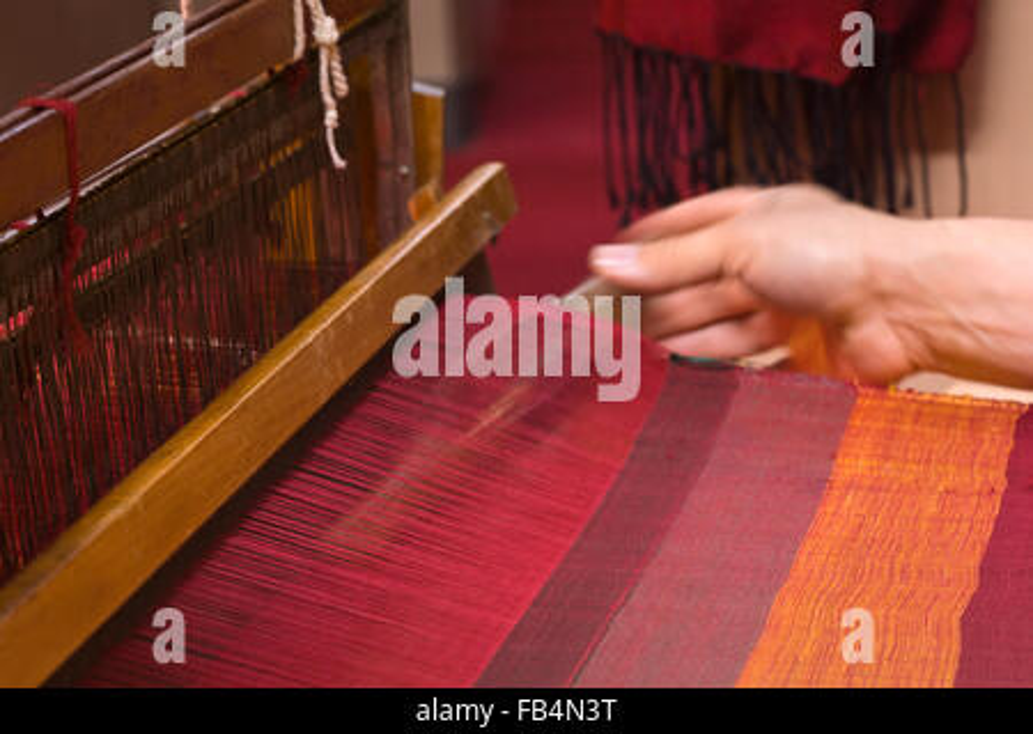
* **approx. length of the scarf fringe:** 0.28 m
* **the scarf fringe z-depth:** 1.77 m
